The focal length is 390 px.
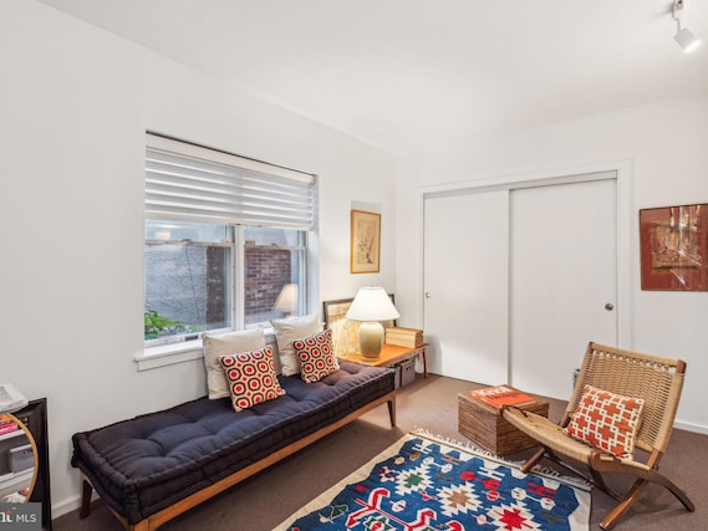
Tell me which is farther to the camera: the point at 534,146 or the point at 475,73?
the point at 534,146

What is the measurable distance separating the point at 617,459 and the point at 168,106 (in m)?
3.15

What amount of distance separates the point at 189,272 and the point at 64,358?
0.90m

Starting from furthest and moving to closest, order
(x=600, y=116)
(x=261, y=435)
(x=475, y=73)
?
(x=600, y=116) > (x=475, y=73) > (x=261, y=435)

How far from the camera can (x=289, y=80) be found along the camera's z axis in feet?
9.07

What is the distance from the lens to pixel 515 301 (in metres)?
3.90

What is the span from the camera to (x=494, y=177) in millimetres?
3970

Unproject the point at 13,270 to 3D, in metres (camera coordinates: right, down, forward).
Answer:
(-1.60, 0.02, 1.85)

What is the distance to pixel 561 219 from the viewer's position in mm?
3646

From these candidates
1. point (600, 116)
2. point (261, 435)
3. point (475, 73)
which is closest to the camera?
point (261, 435)

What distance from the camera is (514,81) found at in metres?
2.78

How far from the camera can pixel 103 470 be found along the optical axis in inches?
66.6

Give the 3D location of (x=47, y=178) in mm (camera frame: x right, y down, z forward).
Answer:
(-1525, -433, 1959)

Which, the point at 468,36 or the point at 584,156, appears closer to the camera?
the point at 468,36

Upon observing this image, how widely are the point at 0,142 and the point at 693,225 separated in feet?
14.3

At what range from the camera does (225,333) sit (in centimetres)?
272

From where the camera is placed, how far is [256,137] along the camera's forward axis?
3026 millimetres

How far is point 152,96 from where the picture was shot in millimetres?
2381

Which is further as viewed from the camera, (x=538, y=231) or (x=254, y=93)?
(x=538, y=231)

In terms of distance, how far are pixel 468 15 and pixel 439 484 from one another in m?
2.54

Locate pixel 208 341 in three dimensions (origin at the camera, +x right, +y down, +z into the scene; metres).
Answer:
(-0.94, 0.49, 2.54)

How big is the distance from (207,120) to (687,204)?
3.59 metres

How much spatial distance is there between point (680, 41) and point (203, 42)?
2.55 m
